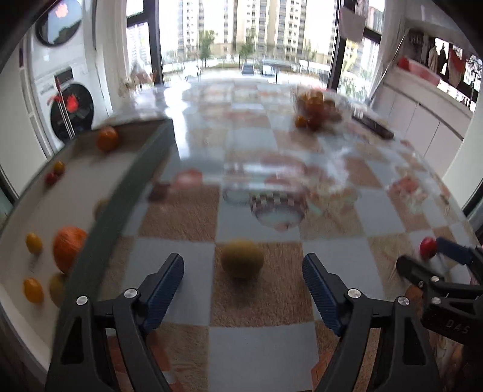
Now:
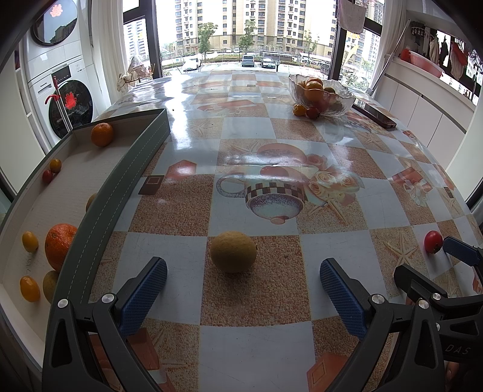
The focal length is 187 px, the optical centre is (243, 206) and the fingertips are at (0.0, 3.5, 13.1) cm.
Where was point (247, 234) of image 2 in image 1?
[253, 240]
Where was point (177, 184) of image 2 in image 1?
[185, 191]
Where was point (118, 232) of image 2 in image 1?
[126, 237]
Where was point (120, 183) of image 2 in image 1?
[127, 188]
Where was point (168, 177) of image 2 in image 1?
[176, 185]
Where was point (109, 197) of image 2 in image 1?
[117, 202]
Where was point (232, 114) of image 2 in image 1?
[235, 125]
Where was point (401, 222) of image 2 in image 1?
[397, 229]
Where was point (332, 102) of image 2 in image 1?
[331, 115]
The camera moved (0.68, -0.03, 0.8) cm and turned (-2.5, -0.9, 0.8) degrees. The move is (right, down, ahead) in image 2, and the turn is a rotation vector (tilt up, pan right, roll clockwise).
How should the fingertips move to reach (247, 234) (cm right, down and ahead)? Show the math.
Match in image 1: (253, 240)
Lens distortion: small
Corrected for the turn = (253, 240) rotated by (2.5, 0.9, -0.8) degrees = (256, 231)
Shift in x = 256 - 247 = 9 px, too small to triangulate
Depth ≈ 12.9 cm
Right of the camera = (x - centre x) · depth / focal length = (247 - 243) · 12.9 / 187 = 0.3 cm
Down from the camera = (y - centre y) · depth / focal length = (234 - 206) · 12.9 / 187 = 1.9 cm
From the fingertips = (right, down, depth) - fingertips = (0.3, 1.9, 12.9) - (0.0, 3.5, 13.1) = (0.3, -1.6, -0.2) cm
Between the fingers? maybe
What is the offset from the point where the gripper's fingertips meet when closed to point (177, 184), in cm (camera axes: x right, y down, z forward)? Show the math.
Match in image 1: (185, 191)
Lens distortion: too large to triangulate
Depth ≈ 15.8 cm
Right of the camera ≈ -5.8 cm
Down from the camera ≈ -2.0 cm
From the fingertips = (right, down, depth) - fingertips = (-5.8, -2.0, 15.8) - (0.0, 3.5, 13.1) = (-5.8, -5.5, 2.7) cm
Between the fingers? no
